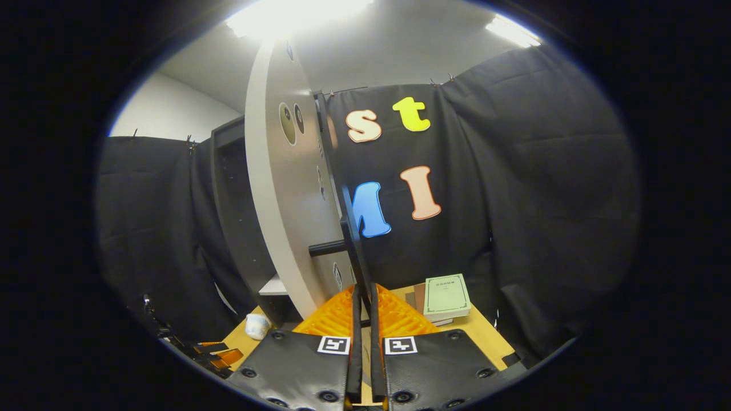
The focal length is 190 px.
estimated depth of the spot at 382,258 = 34.8 inches.
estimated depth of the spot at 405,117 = 35.4 inches.
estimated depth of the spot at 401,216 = 34.7 inches.
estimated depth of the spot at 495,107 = 22.8 inches.
